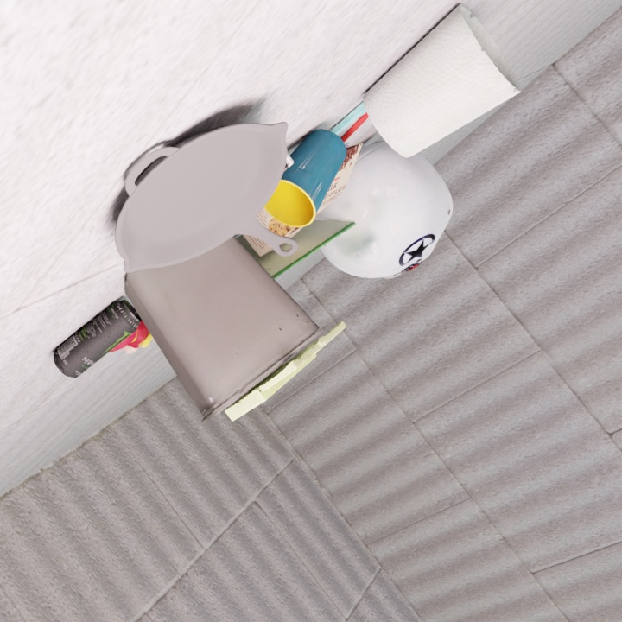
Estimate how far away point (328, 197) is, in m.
1.174
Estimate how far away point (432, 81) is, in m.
0.964
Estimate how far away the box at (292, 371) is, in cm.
109.2
